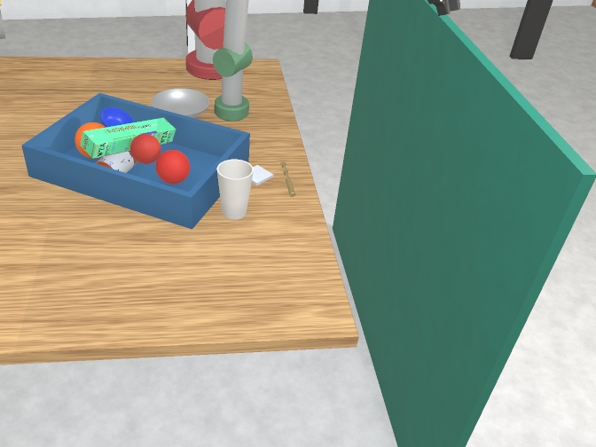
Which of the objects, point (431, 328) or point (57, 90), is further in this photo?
point (57, 90)

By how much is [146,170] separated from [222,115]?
0.915ft

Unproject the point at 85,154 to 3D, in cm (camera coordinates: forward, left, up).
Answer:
(124.2, 44.9, 14.5)

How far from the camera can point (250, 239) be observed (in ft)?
3.655

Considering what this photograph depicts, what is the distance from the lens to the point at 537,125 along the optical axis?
2.947ft

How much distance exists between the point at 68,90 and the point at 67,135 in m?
0.299

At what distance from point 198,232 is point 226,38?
0.492 m

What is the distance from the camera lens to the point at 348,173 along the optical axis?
198.4 cm

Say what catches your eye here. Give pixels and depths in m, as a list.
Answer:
- bowl [114,117]: 1.281 m
- cup [234,188]: 1.101 m

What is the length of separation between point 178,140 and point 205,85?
0.315 metres

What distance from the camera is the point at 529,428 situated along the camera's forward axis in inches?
64.37

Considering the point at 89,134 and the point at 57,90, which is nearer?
the point at 89,134

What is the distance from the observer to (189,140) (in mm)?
1325

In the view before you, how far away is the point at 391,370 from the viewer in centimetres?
158.8

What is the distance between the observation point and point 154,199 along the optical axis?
1.112m

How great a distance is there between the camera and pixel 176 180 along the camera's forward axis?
119.6 cm

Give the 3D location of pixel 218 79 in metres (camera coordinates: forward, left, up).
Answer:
(1.627, 0.218, 0.395)

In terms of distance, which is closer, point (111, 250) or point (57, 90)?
point (111, 250)
